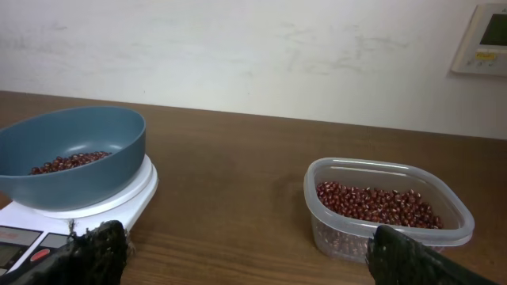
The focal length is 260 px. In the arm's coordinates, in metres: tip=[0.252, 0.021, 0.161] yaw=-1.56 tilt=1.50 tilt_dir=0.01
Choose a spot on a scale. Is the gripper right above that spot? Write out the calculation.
Scale: pixel (34, 229)
Where the gripper would land: below the picture
Offset right in the picture ≈ -0.232 m
Offset up in the picture ≈ 0.128 m
Picture right, in the arm's axes = (cos(yaw), sin(yaw)) = (cos(-1.56), sin(-1.56)) = (0.011, -1.000)
Picture up, in the arm's axes = (-sin(yaw), cos(yaw)) = (1.000, 0.011)
Move = offset right * picture right + offset up * picture up = -0.232 * (0.011, -1.000) + 0.128 * (1.000, 0.011) = (0.125, 0.233) m
New position = tip + move = (0.252, 0.021) + (0.125, 0.233) = (0.377, 0.254) m
Length of the move = sqrt(0.125^2 + 0.233^2) = 0.264 m
Lined up (within 0.02 m)? 0.264 >= 0.02, so no
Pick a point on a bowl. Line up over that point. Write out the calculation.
Bowl: pixel (69, 131)
Where the gripper would land: below the picture
Offset right in the picture ≈ -0.256 m
Offset up in the picture ≈ 0.252 m
Picture right, in the arm's axes = (cos(yaw), sin(yaw)) = (cos(-1.56), sin(-1.56)) = (0.011, -1.000)
Picture up, in the arm's axes = (-sin(yaw), cos(yaw)) = (1.000, 0.011)
Move = offset right * picture right + offset up * picture up = -0.256 * (0.011, -1.000) + 0.252 * (1.000, 0.011) = (0.249, 0.259) m
New position = tip + move = (0.252, 0.021) + (0.249, 0.259) = (0.501, 0.280) m
Length of the move = sqrt(0.249^2 + 0.259^2) = 0.359 m
Lined up to begin with (within 0.02 m)? 0.359 >= 0.02, so no
